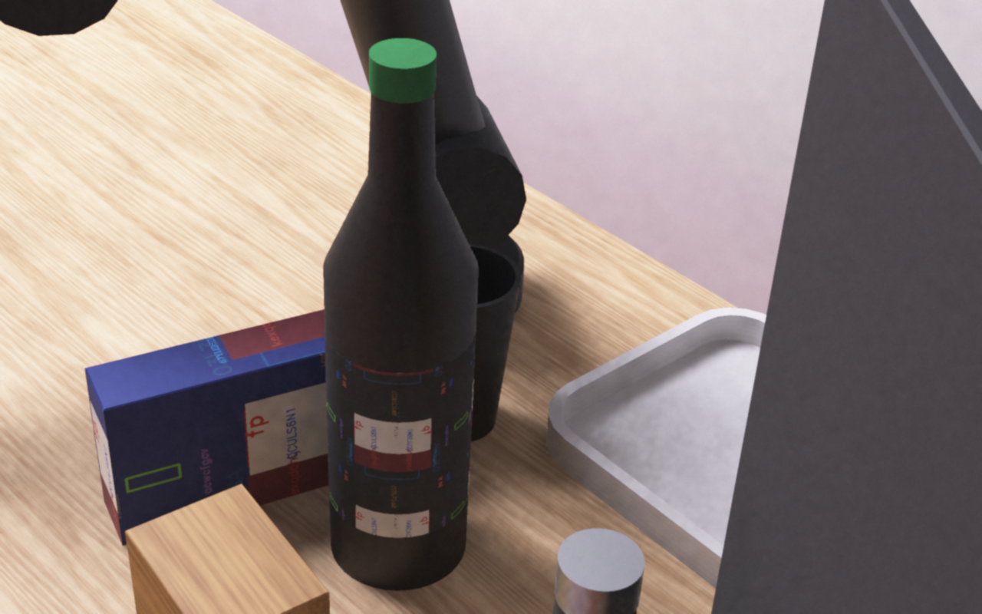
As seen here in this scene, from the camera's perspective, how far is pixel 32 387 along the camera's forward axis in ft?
3.08

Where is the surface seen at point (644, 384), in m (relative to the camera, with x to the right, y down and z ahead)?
(0.098, 0.049, 0.962)

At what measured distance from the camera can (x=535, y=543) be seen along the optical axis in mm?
846

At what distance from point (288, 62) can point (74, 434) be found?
1.659 feet

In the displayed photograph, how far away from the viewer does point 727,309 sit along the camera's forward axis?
1.00 m

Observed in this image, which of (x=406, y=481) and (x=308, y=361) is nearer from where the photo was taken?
(x=406, y=481)

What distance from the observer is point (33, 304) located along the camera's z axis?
3.311 feet

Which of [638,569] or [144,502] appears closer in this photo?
[638,569]

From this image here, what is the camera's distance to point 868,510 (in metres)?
0.40

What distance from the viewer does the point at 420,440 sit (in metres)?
0.75

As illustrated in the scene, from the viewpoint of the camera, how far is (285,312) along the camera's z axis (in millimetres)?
1013

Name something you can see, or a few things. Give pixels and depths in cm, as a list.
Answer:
- bottle (400, 345): 71.5 cm

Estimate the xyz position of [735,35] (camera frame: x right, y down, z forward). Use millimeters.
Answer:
(180, -200, 1107)

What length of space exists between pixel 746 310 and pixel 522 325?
5.91 inches

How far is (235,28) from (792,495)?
39.02 inches

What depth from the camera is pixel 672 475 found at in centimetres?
89.3

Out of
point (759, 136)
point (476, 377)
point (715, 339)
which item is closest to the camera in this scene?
point (476, 377)

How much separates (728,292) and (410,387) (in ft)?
1.77
